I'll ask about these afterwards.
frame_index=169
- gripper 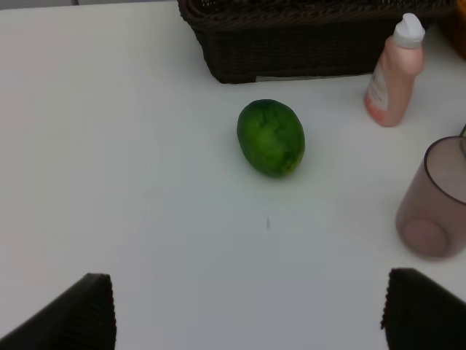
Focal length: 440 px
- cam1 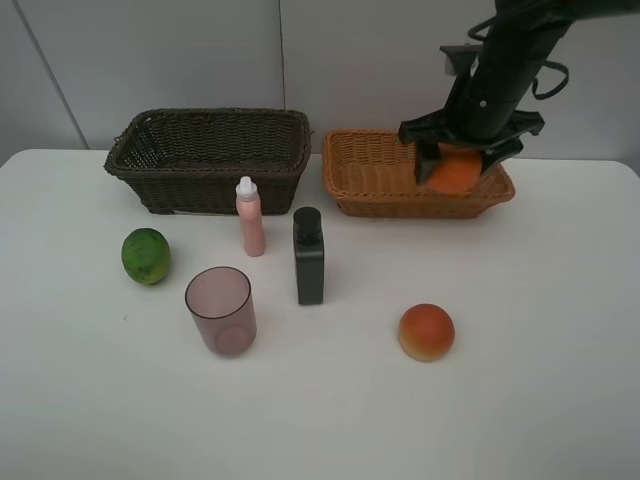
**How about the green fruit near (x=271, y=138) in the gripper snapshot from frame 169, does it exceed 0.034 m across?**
Yes

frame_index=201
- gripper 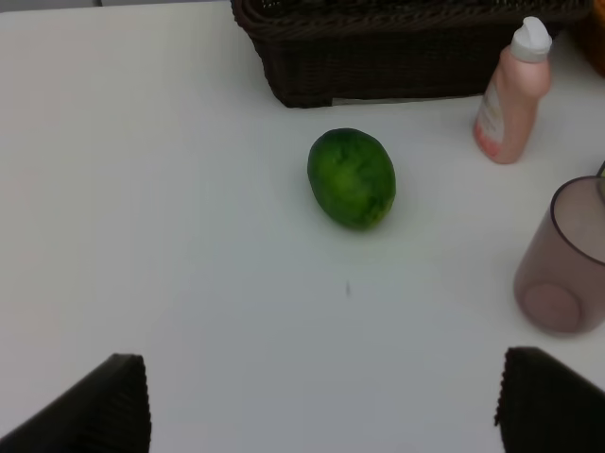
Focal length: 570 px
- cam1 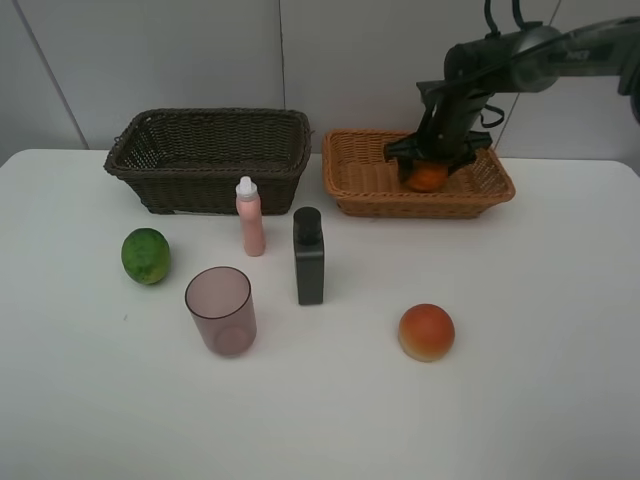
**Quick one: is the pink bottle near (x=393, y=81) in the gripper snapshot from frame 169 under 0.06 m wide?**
Yes

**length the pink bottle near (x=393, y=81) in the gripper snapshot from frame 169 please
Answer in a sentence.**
I'd guess 0.117 m.

